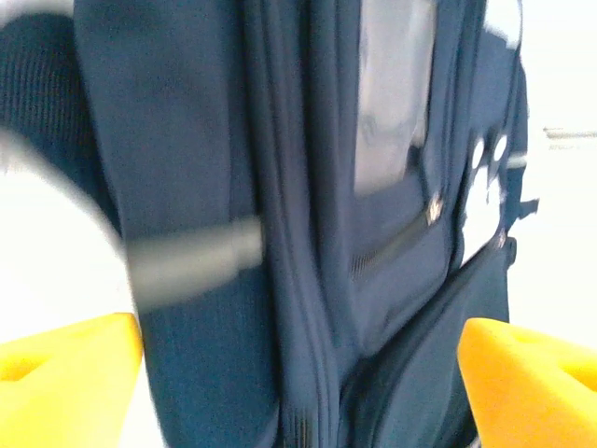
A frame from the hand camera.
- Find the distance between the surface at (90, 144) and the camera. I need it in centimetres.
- About 11.0 cm.
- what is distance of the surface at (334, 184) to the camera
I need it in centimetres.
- About 12.9 cm.
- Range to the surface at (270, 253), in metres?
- About 0.122 m.
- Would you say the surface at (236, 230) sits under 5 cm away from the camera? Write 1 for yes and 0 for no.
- 0
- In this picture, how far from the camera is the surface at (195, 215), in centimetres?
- About 10.5 cm.
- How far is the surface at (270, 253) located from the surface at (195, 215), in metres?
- About 0.029 m.
